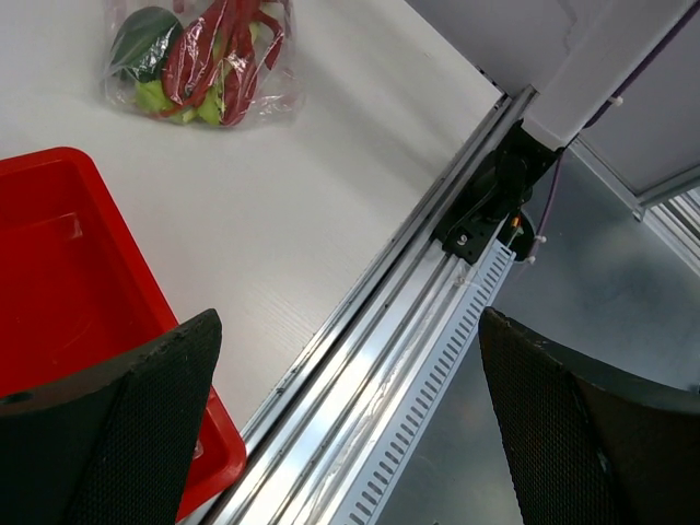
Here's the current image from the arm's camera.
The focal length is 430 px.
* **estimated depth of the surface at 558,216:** 67.7 cm
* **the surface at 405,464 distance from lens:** 44.2 cm
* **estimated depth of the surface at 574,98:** 41.8 cm
